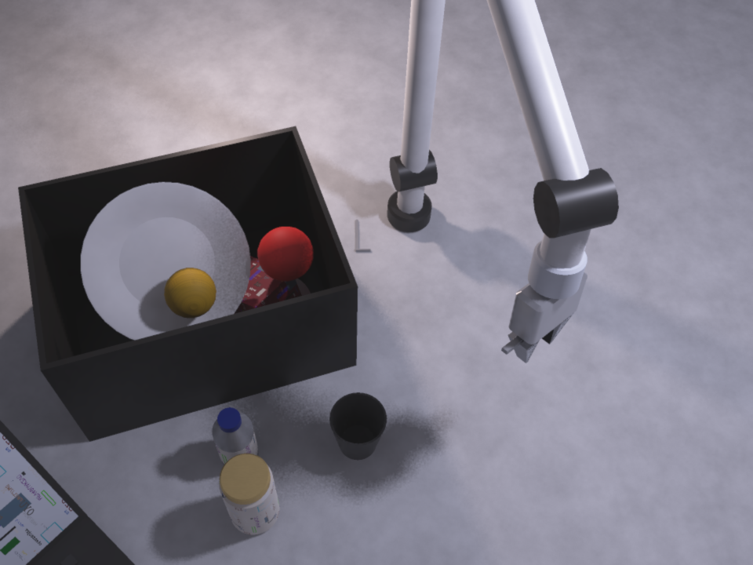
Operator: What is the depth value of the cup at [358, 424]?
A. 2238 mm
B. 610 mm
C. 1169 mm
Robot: C
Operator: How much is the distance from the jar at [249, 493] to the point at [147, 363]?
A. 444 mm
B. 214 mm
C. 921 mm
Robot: B
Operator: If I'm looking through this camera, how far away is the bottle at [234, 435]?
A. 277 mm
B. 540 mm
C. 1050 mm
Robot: C
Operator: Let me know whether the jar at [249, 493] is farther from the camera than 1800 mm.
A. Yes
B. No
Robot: B
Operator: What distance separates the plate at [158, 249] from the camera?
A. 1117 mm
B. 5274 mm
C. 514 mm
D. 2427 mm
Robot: A
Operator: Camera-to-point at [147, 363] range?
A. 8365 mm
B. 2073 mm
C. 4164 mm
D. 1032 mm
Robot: D
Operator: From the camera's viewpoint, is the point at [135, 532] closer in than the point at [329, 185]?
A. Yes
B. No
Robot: A
